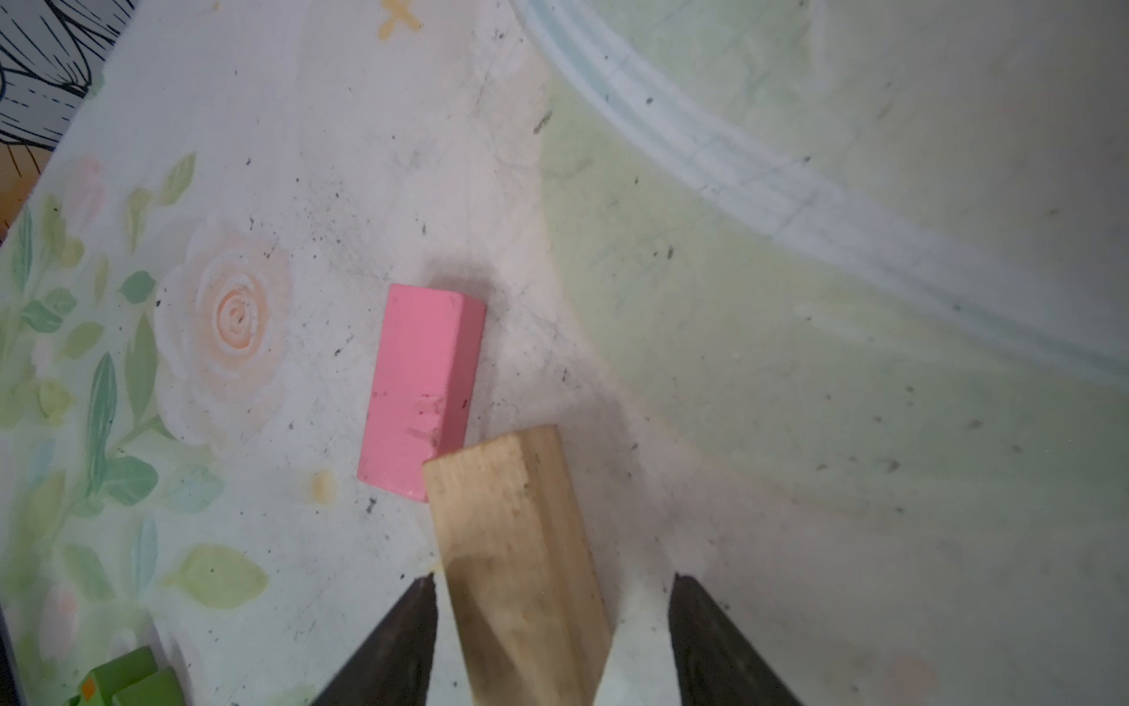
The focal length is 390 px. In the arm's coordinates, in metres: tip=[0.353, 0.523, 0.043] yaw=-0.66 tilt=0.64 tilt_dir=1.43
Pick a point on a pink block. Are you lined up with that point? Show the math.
Pink block: at (433, 319)
Where the gripper would land, going straight down: (549, 600)
Gap right in the picture ≈ -0.041 m
Gap up in the picture ≈ 0.067 m
Picture right, in the arm's axes = (cos(yaw), sin(yaw)) = (cos(-0.66), sin(-0.66)) = (0.790, -0.613)
Picture up, in the arm's axes = (-sin(yaw), cos(yaw)) = (0.613, 0.790)
Move = gap right × picture right + gap up × picture up = -0.041 × (0.790, -0.613) + 0.067 × (0.613, 0.790) = (0.009, 0.078) m
New position = tip + move = (0.353, 0.523) + (0.009, 0.078) = (0.362, 0.601) m
Distance to move = √(0.009² + 0.078²) = 0.079 m
Lined up (within 0.02 m)? 0.079 ≥ 0.02, so no
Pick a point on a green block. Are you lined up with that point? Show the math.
Green block: at (162, 680)
Where the gripper would land, going straight down: (549, 600)
Gap right in the picture ≈ -0.183 m
Gap up in the picture ≈ -0.066 m
Picture right, in the arm's axes = (cos(yaw), sin(yaw)) = (cos(-0.66), sin(-0.66)) = (0.790, -0.613)
Picture up, in the arm's axes = (-sin(yaw), cos(yaw)) = (0.613, 0.790)
Move = gap right × picture right + gap up × picture up = -0.183 × (0.790, -0.613) + (-0.066) × (0.613, 0.790) = (-0.185, 0.060) m
New position = tip + move = (0.353, 0.523) + (-0.185, 0.060) = (0.168, 0.583) m
Distance to move = √((-0.185)² + 0.060²) = 0.194 m
Lined up (within 0.02 m)? 0.194 ≥ 0.02, so no
